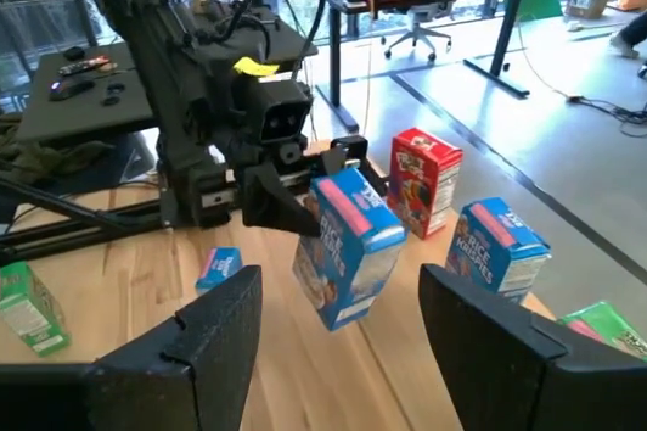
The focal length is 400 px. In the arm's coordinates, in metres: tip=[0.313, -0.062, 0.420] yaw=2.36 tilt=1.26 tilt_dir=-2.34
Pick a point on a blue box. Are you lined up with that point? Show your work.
Blue box: pixel (344, 261)
Going straight down, the gripper lands: below the image
Offset right in the image ≈ 0.010 m
Offset up in the image ≈ 0.128 m
Image right, in the arm's axes = (cos(yaw), sin(yaw)) = (cos(2.36), sin(2.36)) = (-0.710, 0.704)
Image up, in the arm's axes = (-sin(yaw), cos(yaw)) = (-0.704, -0.710)
Move = offset right × image right + offset up × image up = 0.010 × (-0.710, 0.704) + 0.128 × (-0.704, -0.710) = (-0.097, -0.084) m
Target = tip + move = (0.313, -0.062) + (-0.097, -0.084) = (0.216, -0.146) m
Distance to move = √((-0.097)² + (-0.084)²) = 0.128 m
Lined up (within 0.02 m)? 0.128 ≥ 0.02, so no
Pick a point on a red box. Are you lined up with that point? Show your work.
Red box: pixel (426, 158)
Going straight down, the gripper lands: below the image
Offset right in the image ≈ 0.117 m
Offset up in the image ≈ 0.319 m
Image right, in the arm's axes = (cos(yaw), sin(yaw)) = (cos(2.36), sin(2.36)) = (-0.710, 0.704)
Image up, in the arm's axes = (-sin(yaw), cos(yaw)) = (-0.704, -0.710)
Move = offset right × image right + offset up × image up = 0.117 × (-0.710, 0.704) + 0.319 × (-0.704, -0.710) = (-0.308, -0.144) m
Target = tip + move = (0.313, -0.062) + (-0.308, -0.144) = (0.005, -0.206) m
Distance to move = √((-0.308)² + (-0.144)²) = 0.340 m
Lined up (within 0.02 m)? 0.340 ≥ 0.02, so no
